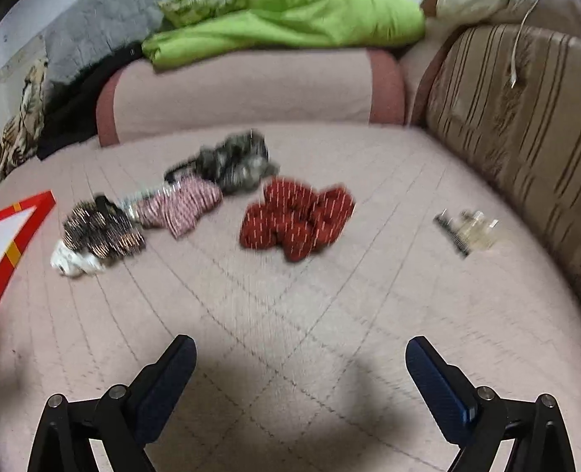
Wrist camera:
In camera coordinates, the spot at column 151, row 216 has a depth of 9.4 inches.
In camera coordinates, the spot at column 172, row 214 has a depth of 9.4 inches.
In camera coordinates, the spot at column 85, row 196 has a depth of 11.9 inches.
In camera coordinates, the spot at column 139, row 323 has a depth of 6.3 inches.
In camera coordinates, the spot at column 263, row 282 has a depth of 7.5 inches.
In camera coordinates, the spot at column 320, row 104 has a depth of 20.5 inches.
